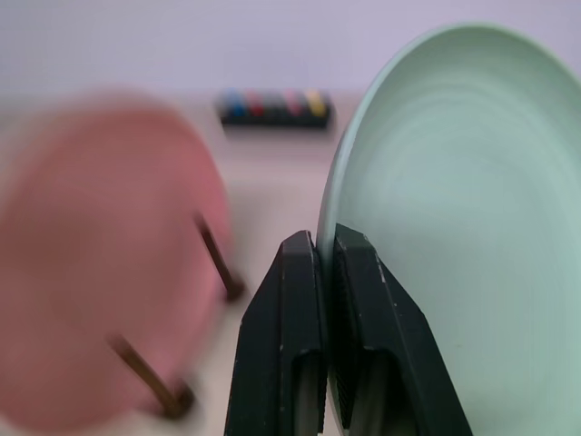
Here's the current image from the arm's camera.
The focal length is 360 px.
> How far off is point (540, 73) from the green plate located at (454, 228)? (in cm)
7.8
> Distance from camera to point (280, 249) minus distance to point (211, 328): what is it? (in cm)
-18.5
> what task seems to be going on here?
it looks like a plate is being put into or taken out of a rack.
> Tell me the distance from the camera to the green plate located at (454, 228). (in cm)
13.5
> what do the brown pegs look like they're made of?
probably wood
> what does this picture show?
a black gripper holds a pale green plate by its rim, with a blurry pink plate propped up by brown pegs on the left and a dark object with colourful spots in the background.
